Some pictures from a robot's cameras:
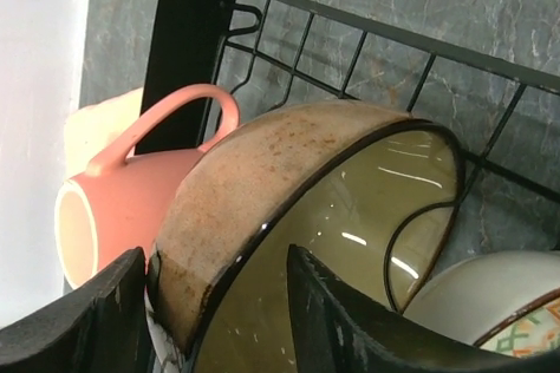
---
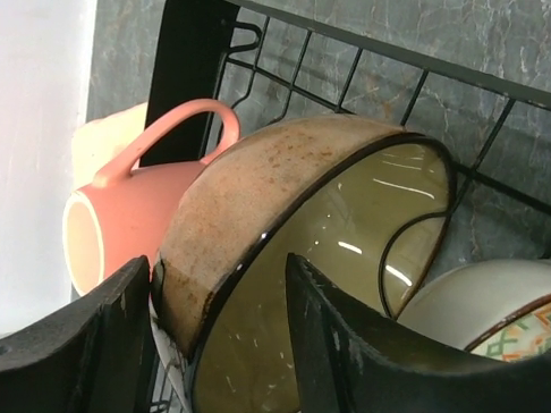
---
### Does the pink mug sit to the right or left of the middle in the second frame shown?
left

